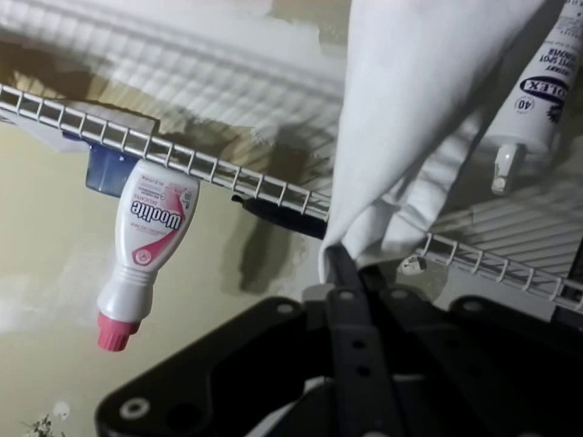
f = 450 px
Between the surface at (494, 145) and the surface at (82, 252), the lens is nearest to the surface at (494, 145).
The z-distance from the camera to the surface at (170, 35) is 79.7 cm.
From the lens, the surface at (1, 191) is about 83.3 cm away.
From where the picture was taken, the surface at (281, 84) is about 78.6 cm away.
Measured point to point, the surface at (88, 345) and the surface at (478, 291) are 71.9 cm apart.
Looking through the camera, the surface at (478, 291) is about 77.8 cm away.
The range from the camera to the surface at (88, 345) is 83.3 cm.
The segment joining the surface at (170, 35) and the surface at (494, 145) has a length of 57.3 cm.
